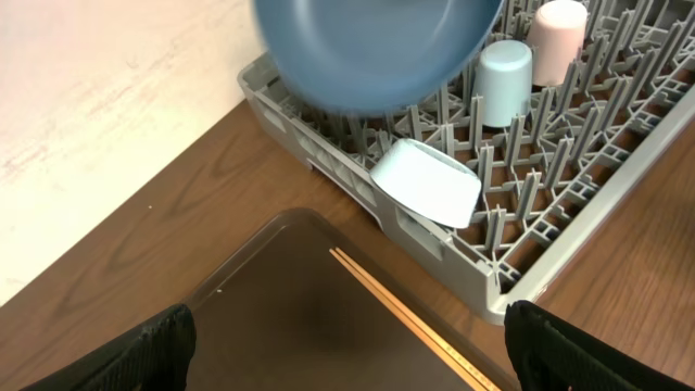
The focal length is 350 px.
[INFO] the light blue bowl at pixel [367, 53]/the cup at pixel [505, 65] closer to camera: light blue bowl
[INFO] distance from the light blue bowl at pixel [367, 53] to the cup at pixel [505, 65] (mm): 178
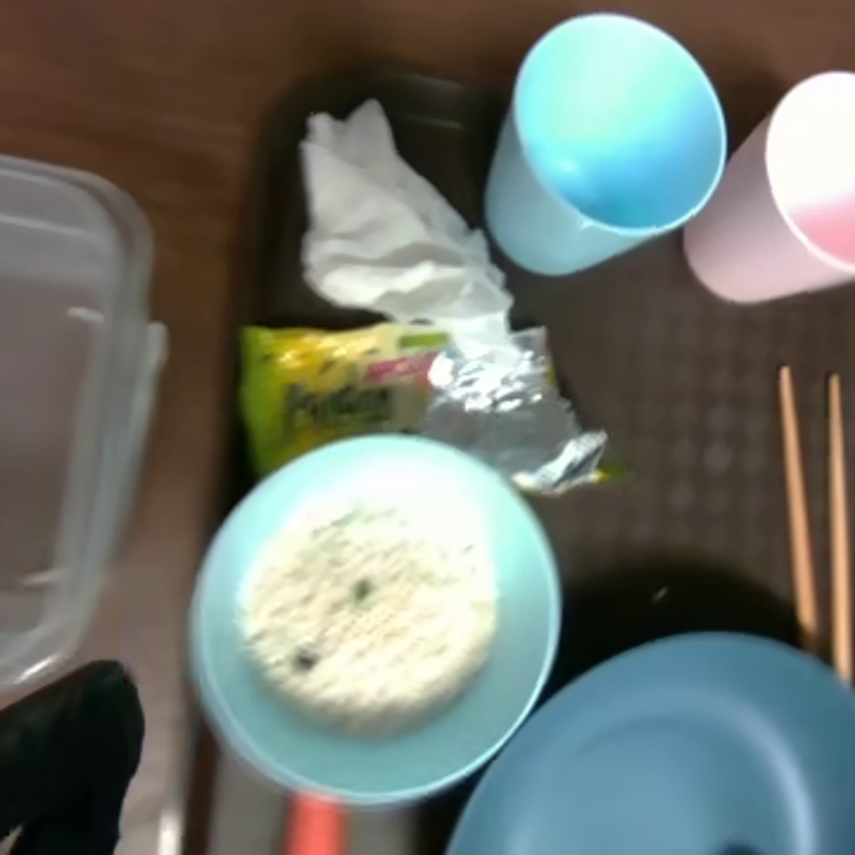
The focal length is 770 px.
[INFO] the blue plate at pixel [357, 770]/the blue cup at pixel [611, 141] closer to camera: blue plate
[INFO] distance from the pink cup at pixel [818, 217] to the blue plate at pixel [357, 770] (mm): 283
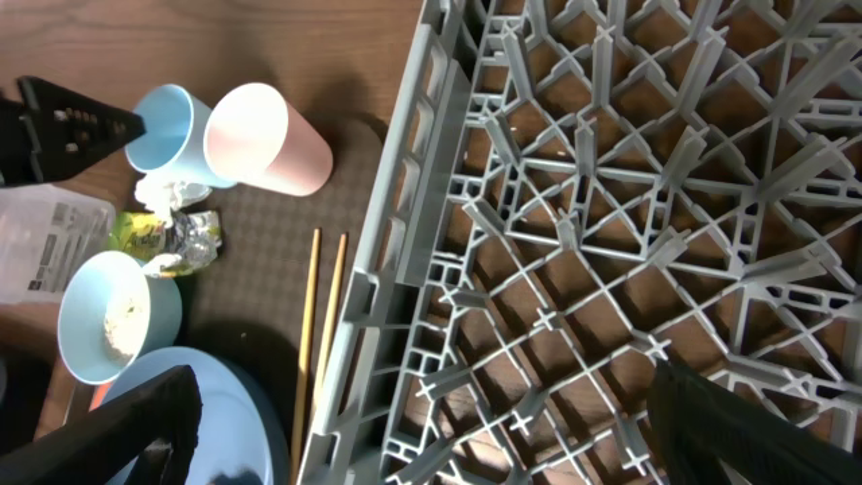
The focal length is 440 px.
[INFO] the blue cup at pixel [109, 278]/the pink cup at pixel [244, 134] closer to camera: pink cup
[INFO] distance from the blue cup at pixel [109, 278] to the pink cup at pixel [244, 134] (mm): 214
